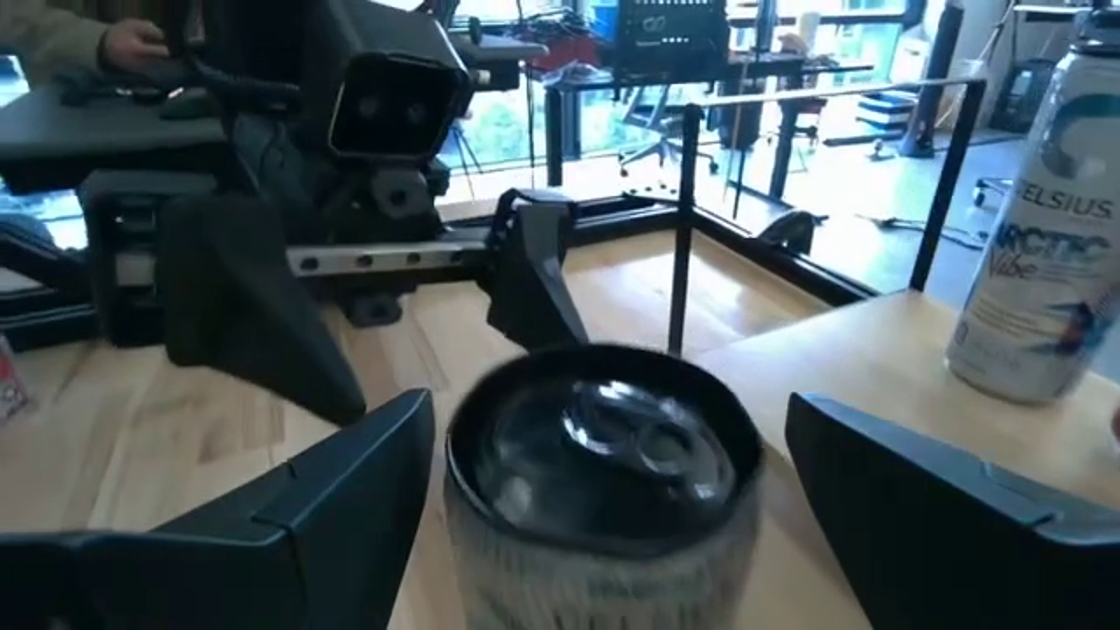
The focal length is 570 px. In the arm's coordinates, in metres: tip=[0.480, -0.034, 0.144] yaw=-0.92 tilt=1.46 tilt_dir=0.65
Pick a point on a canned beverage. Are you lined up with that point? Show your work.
Canned beverage: pixel (1040, 312)
Where the gripper would land, going straight down: (625, 412)
Error right in the picture: about 0.202 m
Error up in the picture: about 0.139 m
Picture right, in the arm's axes = (cos(yaw), sin(yaw)) = (cos(-0.92), sin(-0.92)) = (0.606, -0.796)
Picture up, in the arm's axes = (-sin(yaw), cos(yaw)) = (0.796, 0.606)
Move = error right * picture right + error up * picture up = 0.202 * (0.606, -0.796) + 0.139 * (0.796, 0.606) = (0.233, -0.077) m
Goal = tip + move = (0.480, -0.034) + (0.233, -0.077) = (0.713, -0.111) m
Distance to move = sqrt(0.233^2 + (-0.077)^2) = 0.245 m
Lined up (within 0.02 m)? 0.245 >= 0.02, so no
